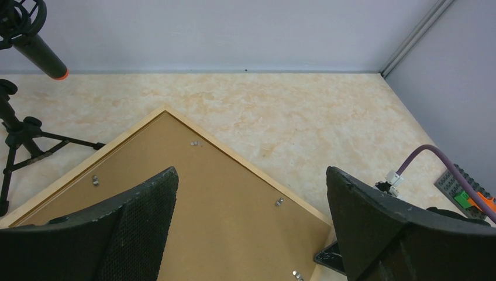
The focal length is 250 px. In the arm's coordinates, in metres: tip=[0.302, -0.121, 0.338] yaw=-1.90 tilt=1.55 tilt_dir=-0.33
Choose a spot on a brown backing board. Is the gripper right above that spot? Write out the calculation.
Brown backing board: pixel (240, 239)
Spot straight below the gripper: (200, 277)
Offset right in the image: about 0.060 m
Offset up in the image: about 0.063 m
Image right, in the arm's axes = (cos(yaw), sin(yaw)) = (cos(-1.90), sin(-1.90)) = (-0.323, -0.946)
Image up, in the arm's axes = (-sin(yaw), cos(yaw)) = (0.946, -0.323)
Move = offset right * image right + offset up * image up = 0.060 * (-0.323, -0.946) + 0.063 * (0.946, -0.323) = (0.040, -0.077) m
Goal = tip + move = (0.302, -0.121) + (0.040, -0.077) = (0.342, -0.198) m
Distance to move = sqrt(0.040^2 + (-0.077)^2) = 0.087 m
Lined up (within 0.02 m)? 0.087 >= 0.02, so no
